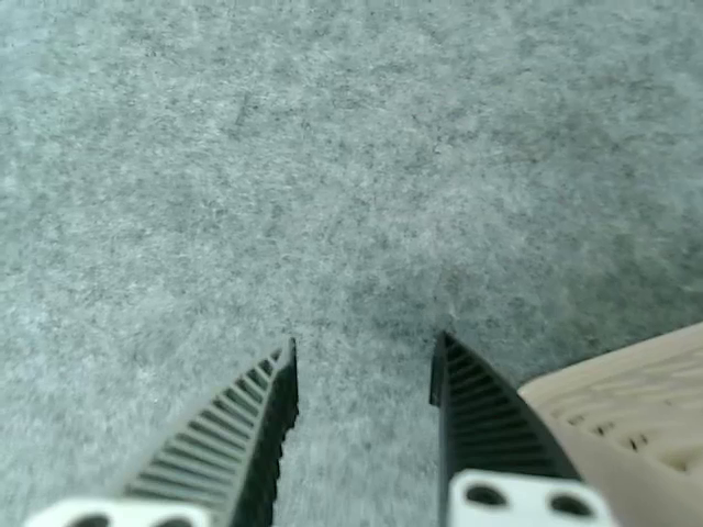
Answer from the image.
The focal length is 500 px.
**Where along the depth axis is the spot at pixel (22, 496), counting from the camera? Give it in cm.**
Roughly 17.1 cm from the viewpoint.

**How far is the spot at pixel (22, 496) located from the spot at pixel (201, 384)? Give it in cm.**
7.4 cm or so.

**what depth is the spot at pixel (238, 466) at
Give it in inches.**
Somewhere near 3.3 in.

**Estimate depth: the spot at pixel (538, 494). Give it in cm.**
About 7.2 cm from the camera.

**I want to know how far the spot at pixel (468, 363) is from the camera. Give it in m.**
It's roughly 0.113 m from the lens.

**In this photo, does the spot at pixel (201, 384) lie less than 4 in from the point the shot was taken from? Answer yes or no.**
no

